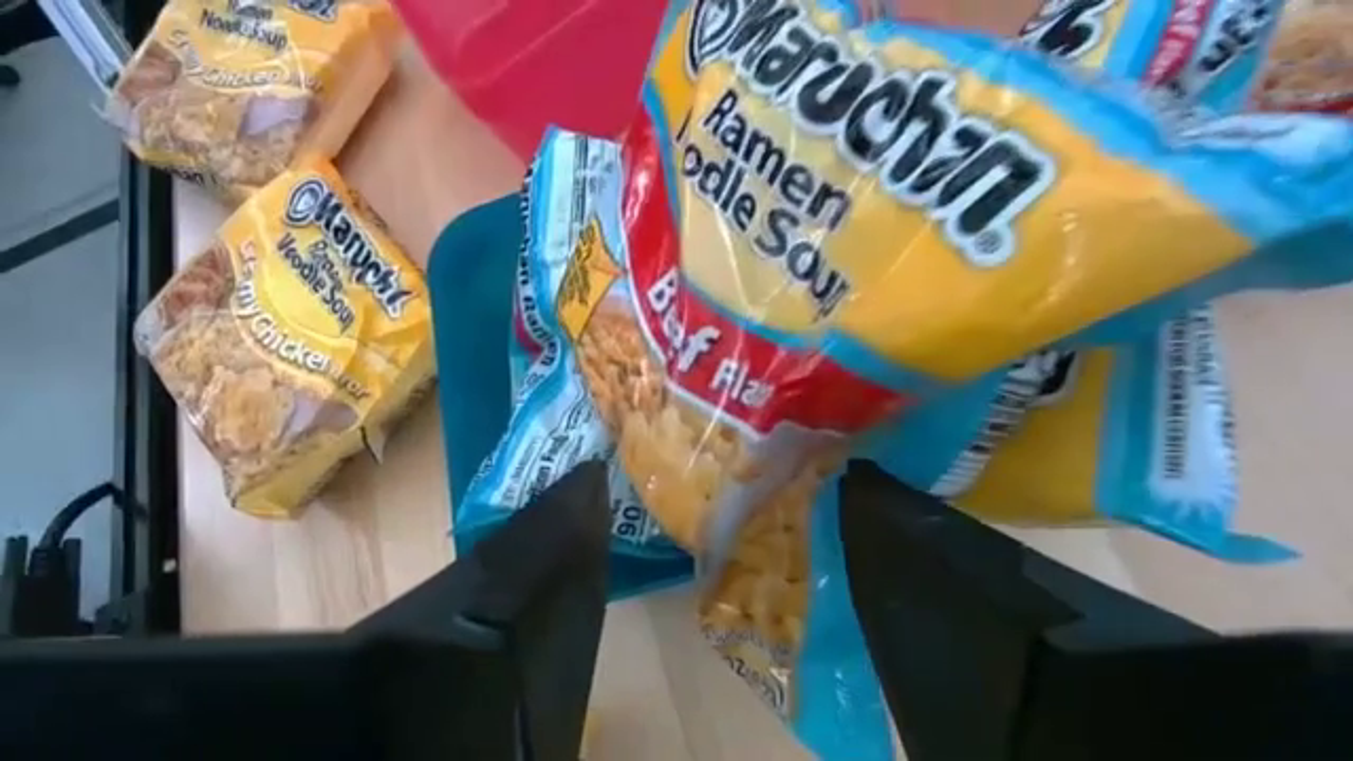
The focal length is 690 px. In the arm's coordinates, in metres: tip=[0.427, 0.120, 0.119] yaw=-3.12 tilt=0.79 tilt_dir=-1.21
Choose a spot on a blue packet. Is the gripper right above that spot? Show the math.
Blue packet: at (888, 235)
Spot straight below the gripper: (740, 495)
Error right in the picture ~ 0.027 m
Error up in the picture ~ 0.024 m
Picture right, in the arm's axes = (cos(yaw), sin(yaw)) = (cos(-3.12), sin(-3.12)) = (-1.000, -0.022)
Picture up, in the arm's axes = (-sin(yaw), cos(yaw)) = (0.022, -1.000)
Move = error right * picture right + error up * picture up = 0.027 * (-1.000, -0.022) + 0.024 * (0.022, -1.000) = (-0.026, -0.025) m
New position = tip + move = (0.427, 0.120) + (-0.026, -0.025) = (0.401, 0.095) m
Length of the move = sqrt((-0.026)**2 + (-0.025)**2) = 0.036 m
Lined up (within 0.02 m)? 0.036 >= 0.02, so no
